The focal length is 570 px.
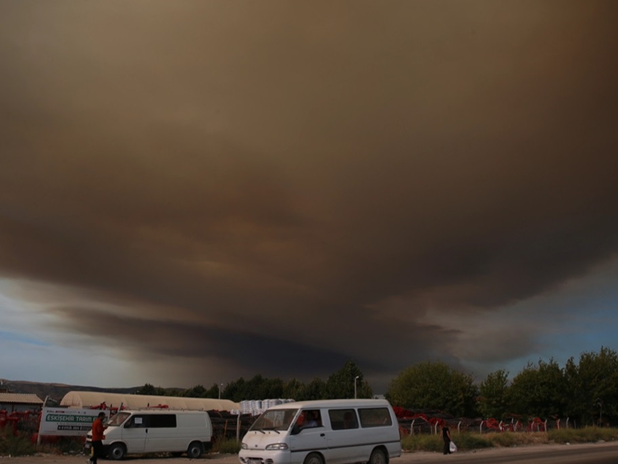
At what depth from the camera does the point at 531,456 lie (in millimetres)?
28112

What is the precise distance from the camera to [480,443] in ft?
122

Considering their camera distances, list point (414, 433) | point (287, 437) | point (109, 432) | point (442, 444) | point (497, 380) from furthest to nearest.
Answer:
point (497, 380) → point (414, 433) → point (442, 444) → point (109, 432) → point (287, 437)

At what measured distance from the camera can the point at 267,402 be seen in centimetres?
7379

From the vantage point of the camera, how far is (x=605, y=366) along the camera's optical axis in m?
74.3

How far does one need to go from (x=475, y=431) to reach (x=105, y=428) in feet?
114

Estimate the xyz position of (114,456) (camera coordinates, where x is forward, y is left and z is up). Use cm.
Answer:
(2517, 863, -998)

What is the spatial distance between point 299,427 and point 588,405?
222 feet

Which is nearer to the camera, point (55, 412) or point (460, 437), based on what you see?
point (55, 412)

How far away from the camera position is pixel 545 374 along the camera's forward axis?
72.7 metres

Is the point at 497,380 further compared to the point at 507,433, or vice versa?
the point at 497,380

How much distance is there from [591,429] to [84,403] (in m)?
54.9

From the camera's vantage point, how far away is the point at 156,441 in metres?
26.1

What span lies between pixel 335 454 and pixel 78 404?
5853 centimetres

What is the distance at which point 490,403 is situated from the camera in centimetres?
7844

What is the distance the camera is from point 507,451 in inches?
1310

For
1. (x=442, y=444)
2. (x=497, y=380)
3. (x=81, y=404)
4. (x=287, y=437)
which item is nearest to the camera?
(x=287, y=437)

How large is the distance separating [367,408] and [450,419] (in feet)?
139

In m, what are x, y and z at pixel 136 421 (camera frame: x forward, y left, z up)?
(25.94, 7.87, -8.67)

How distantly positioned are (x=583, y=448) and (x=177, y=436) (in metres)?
26.5

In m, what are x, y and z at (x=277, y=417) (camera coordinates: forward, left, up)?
(18.04, 1.01, -5.91)

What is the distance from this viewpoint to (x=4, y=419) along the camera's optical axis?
30588 mm

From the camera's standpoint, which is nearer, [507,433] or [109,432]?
[109,432]
